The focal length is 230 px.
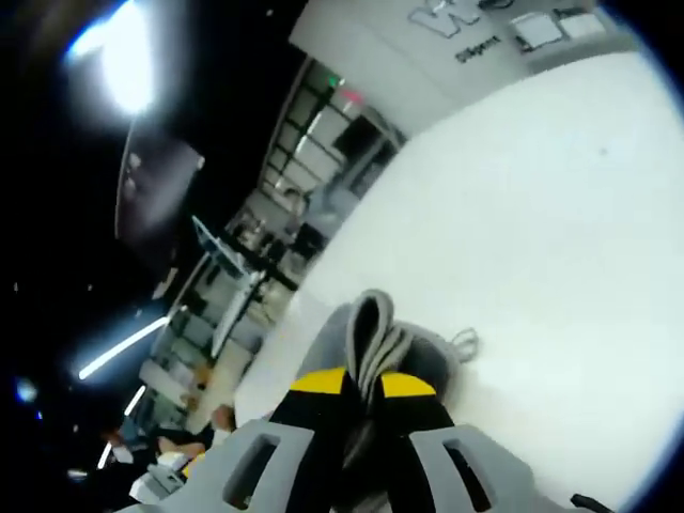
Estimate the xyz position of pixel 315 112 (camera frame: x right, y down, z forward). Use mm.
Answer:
(-719, -2701, 3258)

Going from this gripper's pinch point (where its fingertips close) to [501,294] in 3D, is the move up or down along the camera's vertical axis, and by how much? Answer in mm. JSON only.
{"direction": "up", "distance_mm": 31}

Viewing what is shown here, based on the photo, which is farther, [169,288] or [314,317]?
[169,288]

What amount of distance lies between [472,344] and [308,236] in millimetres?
3188

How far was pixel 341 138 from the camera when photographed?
3280 millimetres

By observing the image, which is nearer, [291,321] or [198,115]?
[291,321]

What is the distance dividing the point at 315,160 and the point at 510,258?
4786 mm

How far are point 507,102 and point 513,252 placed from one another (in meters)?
0.543

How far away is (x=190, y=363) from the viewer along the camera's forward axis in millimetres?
4419

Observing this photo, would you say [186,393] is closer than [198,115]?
No

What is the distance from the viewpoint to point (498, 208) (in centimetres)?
23.0

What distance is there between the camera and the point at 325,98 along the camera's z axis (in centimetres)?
294.5

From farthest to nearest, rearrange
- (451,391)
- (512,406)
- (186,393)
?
(186,393) → (451,391) → (512,406)

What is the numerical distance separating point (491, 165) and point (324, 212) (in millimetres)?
2269

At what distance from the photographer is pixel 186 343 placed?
14.646ft

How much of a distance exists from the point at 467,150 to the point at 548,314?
40.8 cm

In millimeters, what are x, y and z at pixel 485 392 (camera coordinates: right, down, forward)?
(93, 90, 126)

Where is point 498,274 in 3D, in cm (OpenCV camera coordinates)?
(13.2, 0.7, 18.3)

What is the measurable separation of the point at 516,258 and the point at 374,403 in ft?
0.587

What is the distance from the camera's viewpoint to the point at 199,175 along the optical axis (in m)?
0.444

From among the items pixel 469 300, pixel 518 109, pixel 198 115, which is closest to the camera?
pixel 469 300

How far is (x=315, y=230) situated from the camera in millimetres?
2866

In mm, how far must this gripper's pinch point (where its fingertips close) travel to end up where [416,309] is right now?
129

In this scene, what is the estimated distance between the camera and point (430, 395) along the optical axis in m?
0.081

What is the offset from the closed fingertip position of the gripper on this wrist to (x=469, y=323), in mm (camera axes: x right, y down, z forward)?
(88, -6, 50)

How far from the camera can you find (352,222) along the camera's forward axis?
690 mm

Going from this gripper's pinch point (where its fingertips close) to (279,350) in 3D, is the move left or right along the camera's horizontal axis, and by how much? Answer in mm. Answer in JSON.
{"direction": "left", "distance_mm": 188}
